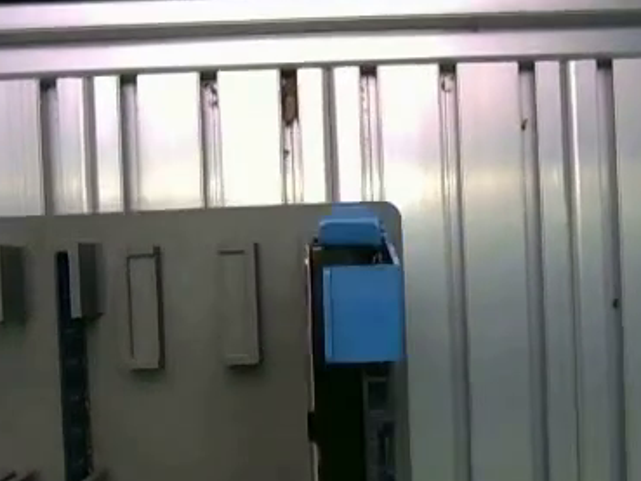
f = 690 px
Depth estimate for point column 299, row 436, please. Roughly 33.4 cm.
I want to know how far the disk at column 360, row 445 is from the camera. It's about 18.7 cm away.
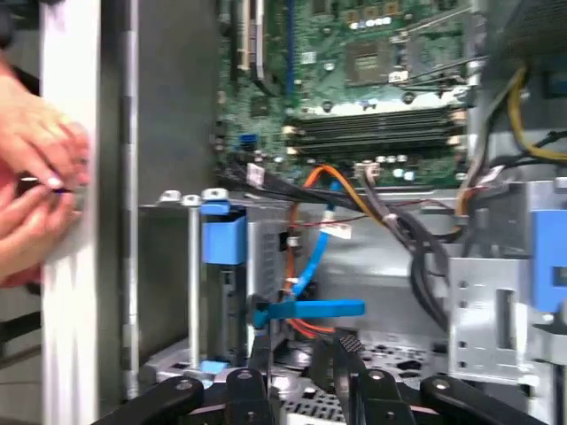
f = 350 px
Depth estimate for point column 303, row 181, please. Roughly 34.5 cm.
I want to know how far point column 119, row 220 is from the camera. It's about 23.4 cm away.
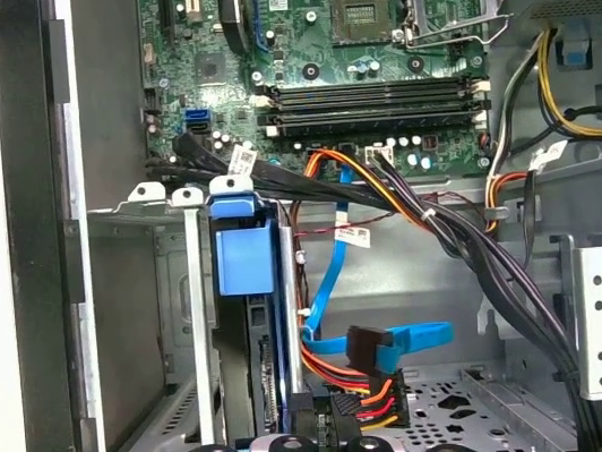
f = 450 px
Depth estimate for point column 470, row 423, please. Roughly 25.5 cm.
I want to know how far point column 32, row 367 is from the camera. It's about 16.1 cm away.
